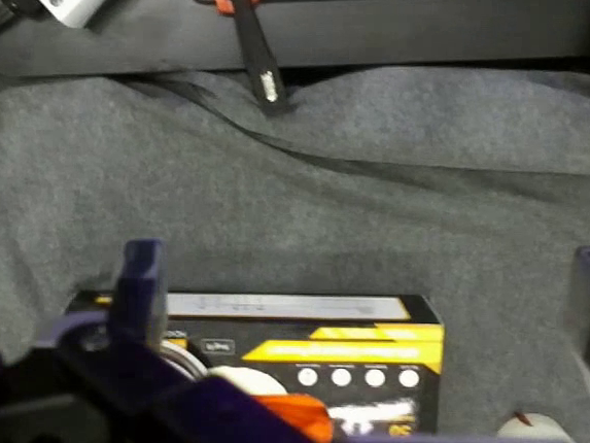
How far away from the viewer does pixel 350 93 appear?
483mm

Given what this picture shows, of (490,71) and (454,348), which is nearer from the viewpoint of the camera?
(490,71)

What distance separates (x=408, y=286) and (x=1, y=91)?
12.51 inches

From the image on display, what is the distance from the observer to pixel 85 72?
49.9 cm

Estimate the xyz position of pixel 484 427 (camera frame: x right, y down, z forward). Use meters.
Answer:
(0.136, 0.149, 0.569)

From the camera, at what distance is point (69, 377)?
0.111 metres

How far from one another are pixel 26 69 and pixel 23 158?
0.061 metres

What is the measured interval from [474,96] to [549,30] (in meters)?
0.070

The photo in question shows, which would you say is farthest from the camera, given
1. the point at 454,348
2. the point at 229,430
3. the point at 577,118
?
the point at 454,348

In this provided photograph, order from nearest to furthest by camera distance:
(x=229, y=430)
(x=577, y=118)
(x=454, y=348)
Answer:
(x=229, y=430), (x=577, y=118), (x=454, y=348)

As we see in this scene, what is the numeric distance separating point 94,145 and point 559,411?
383 millimetres

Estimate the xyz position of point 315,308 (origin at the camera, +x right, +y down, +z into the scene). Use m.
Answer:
(0.013, 0.057, 0.505)

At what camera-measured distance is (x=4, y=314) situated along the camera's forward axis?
533 millimetres

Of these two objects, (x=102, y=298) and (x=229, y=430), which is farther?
(x=102, y=298)

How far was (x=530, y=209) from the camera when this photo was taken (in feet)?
1.732

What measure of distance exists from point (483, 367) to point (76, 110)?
0.340m

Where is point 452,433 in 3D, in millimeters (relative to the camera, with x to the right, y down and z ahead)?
(117, 158, 585)

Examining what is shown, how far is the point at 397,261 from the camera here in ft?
1.766

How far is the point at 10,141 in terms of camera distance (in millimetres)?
508

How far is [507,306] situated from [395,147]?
5.89 inches

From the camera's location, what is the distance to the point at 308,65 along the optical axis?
499mm

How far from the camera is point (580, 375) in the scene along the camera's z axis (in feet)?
1.849

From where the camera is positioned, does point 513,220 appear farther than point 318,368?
Yes
